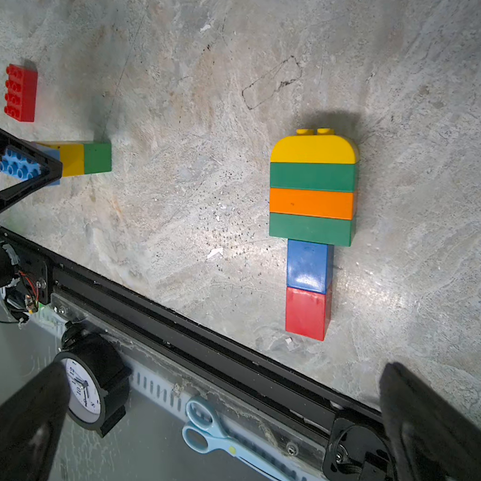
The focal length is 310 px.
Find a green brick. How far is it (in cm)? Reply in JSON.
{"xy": [300, 227], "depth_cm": 24.8}
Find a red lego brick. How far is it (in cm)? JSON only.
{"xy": [306, 305], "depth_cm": 25.6}
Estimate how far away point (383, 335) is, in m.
0.26
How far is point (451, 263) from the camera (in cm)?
23.0
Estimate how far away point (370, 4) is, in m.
0.23
